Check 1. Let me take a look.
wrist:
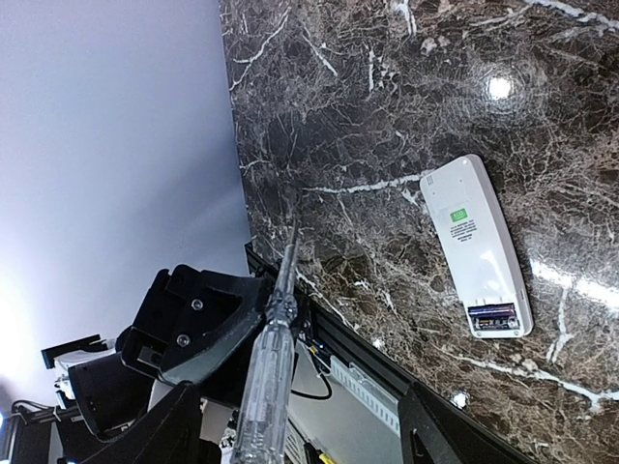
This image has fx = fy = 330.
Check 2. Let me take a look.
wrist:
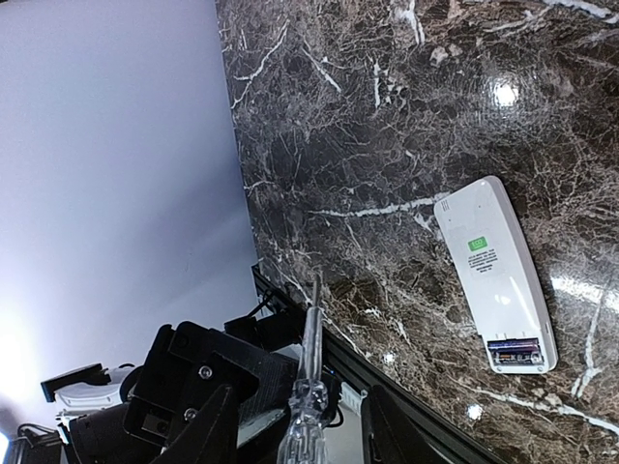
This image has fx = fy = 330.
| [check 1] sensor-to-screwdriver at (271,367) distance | 9.6 centimetres. |
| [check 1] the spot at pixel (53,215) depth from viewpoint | 54.1 centimetres. |
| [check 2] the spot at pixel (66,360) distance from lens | 57.5 centimetres. |
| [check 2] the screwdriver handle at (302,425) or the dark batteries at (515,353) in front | The screwdriver handle. |
